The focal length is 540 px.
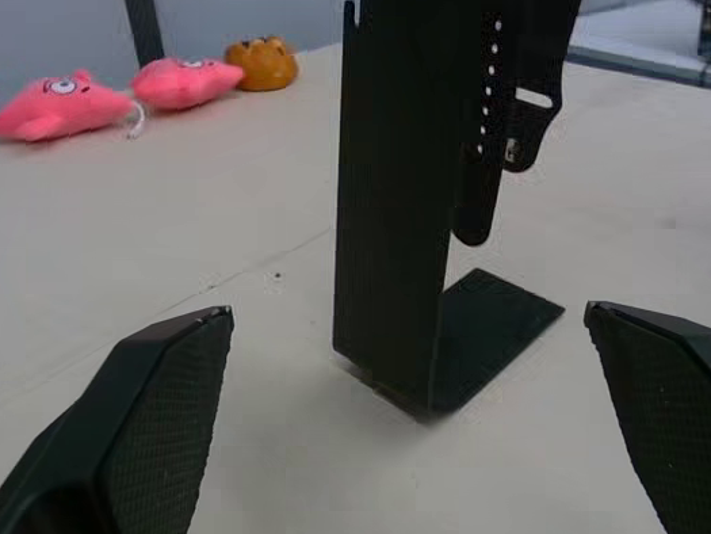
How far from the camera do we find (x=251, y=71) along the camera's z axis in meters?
0.592

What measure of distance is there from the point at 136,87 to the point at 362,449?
450mm

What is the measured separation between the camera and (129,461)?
0.062 m

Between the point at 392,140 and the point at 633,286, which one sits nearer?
the point at 392,140

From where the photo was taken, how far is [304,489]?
0.192m

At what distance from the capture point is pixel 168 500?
7.1cm

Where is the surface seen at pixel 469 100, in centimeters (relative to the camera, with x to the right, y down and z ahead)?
(3.2, -4.6, 14.7)

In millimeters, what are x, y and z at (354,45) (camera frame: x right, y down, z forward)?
(0, -68, 164)

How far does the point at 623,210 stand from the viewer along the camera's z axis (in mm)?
364

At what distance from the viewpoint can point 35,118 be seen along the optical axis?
1.531ft

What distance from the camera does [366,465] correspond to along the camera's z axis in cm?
20.0

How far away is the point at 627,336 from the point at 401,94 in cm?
10.3

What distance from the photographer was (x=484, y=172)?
0.191 metres

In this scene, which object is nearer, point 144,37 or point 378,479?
point 378,479

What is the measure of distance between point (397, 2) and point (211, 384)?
0.383ft

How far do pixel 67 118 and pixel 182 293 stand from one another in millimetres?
284

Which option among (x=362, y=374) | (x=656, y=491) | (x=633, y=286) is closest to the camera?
(x=656, y=491)

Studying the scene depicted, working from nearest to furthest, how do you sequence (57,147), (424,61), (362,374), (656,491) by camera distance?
(656,491)
(424,61)
(362,374)
(57,147)

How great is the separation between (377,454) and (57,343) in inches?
6.57

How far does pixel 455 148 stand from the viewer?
6.11 inches

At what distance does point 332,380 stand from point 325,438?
0.032m

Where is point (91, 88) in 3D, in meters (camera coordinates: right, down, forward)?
(-0.241, -0.163, 0.492)
